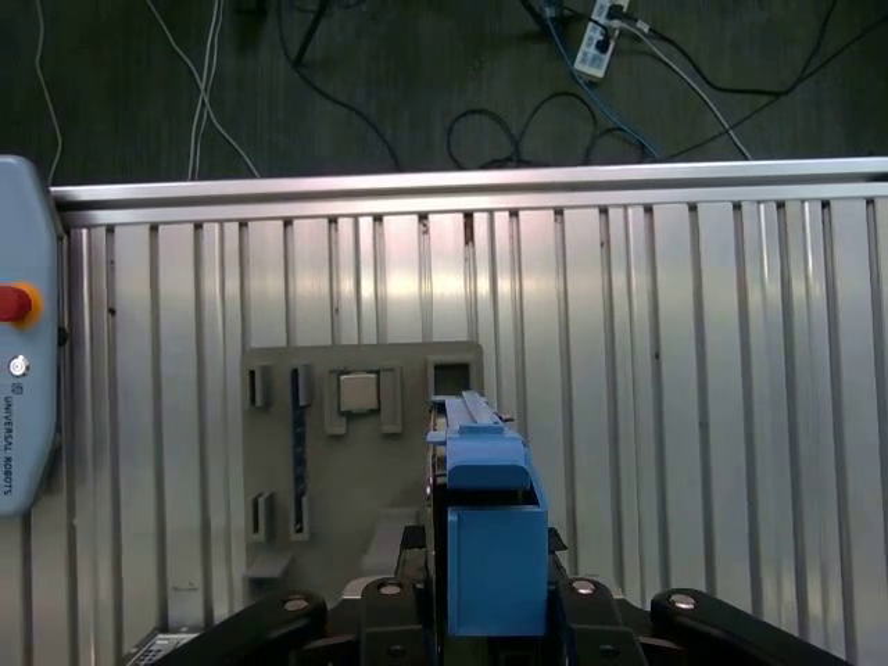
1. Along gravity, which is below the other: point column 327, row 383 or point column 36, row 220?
point column 327, row 383
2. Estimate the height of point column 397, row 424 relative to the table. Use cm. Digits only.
1.9
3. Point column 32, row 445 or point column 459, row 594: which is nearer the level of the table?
point column 32, row 445
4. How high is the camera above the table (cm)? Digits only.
48.5
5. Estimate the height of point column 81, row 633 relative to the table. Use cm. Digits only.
0.0
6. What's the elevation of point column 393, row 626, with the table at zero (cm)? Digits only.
38.7
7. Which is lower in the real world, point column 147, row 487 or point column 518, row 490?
point column 147, row 487
